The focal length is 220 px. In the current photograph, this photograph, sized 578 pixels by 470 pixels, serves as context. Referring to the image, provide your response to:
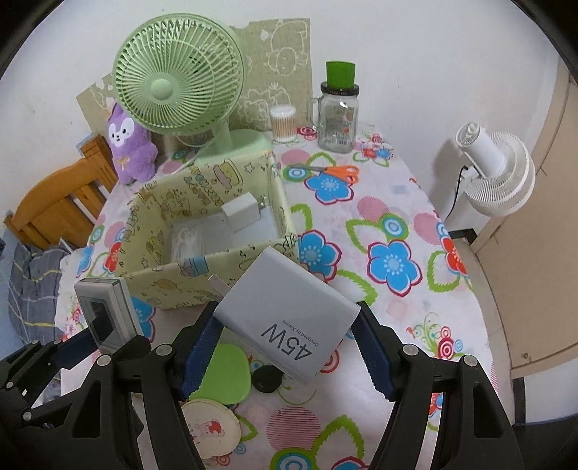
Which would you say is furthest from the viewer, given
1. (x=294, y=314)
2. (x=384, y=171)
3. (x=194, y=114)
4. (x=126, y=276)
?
(x=384, y=171)

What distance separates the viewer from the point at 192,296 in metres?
0.231

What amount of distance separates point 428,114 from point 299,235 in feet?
1.848

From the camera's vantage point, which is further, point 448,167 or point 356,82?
point 448,167

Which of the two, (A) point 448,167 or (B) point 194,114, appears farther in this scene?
(A) point 448,167

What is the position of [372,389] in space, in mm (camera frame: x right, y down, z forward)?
(93, 156, 195)

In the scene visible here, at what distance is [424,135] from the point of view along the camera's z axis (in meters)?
0.529

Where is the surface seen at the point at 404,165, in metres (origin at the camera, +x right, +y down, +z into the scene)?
(0.241, -0.171, 0.393)

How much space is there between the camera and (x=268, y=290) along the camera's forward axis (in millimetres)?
101

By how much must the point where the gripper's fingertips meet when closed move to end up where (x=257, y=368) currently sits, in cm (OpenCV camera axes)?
(-3.5, 9.8, 9.1)

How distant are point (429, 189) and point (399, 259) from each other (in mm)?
655

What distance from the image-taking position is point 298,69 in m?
0.379

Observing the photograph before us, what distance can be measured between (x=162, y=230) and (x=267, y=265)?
26.4 cm

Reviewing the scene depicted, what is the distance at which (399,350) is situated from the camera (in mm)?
73

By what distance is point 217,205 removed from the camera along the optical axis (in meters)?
0.317

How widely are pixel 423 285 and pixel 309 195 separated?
8.85 inches

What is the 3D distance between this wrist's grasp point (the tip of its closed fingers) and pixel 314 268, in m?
0.159

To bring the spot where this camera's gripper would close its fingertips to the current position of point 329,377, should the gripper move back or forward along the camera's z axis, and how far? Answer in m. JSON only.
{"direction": "forward", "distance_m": 0.080}

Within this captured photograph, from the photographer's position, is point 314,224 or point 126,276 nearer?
point 126,276

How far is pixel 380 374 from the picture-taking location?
71 mm

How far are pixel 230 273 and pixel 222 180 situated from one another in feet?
0.479

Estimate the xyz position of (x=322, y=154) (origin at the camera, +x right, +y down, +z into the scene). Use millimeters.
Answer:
(71, -187, 419)

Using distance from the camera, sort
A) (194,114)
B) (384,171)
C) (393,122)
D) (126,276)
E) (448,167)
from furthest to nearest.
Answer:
(448,167), (393,122), (384,171), (194,114), (126,276)

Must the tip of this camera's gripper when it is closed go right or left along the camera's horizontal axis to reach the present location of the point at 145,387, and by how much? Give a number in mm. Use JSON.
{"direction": "left", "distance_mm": 48}

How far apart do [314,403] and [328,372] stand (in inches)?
1.50

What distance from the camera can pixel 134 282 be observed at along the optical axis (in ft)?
0.598

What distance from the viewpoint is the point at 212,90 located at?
227 mm
